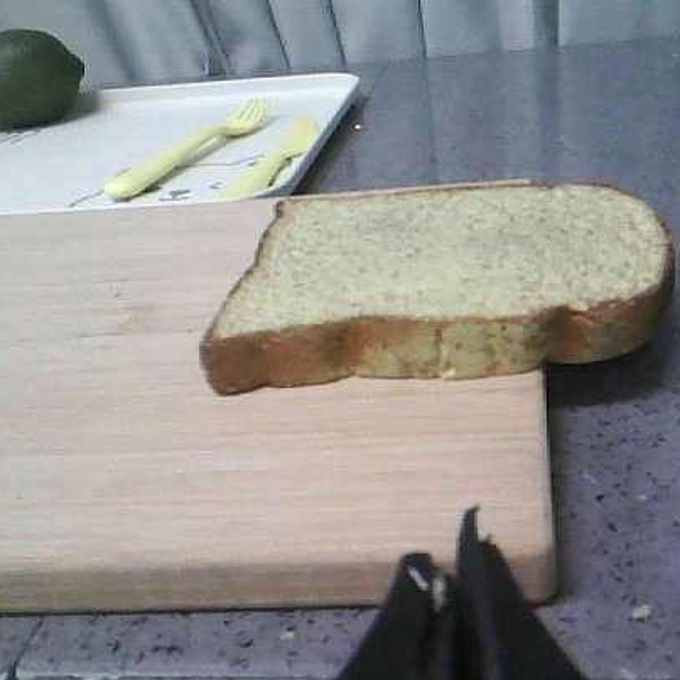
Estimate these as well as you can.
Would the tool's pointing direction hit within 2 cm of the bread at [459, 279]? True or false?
True

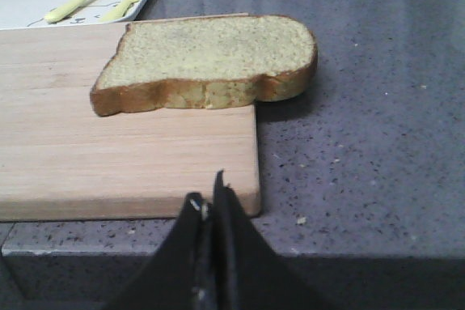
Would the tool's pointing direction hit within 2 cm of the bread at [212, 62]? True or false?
True

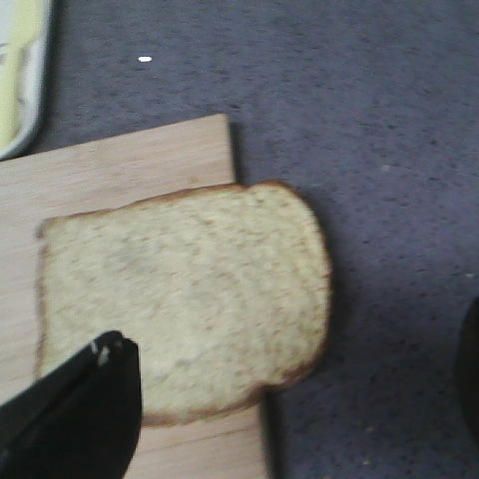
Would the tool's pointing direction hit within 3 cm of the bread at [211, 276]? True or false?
False

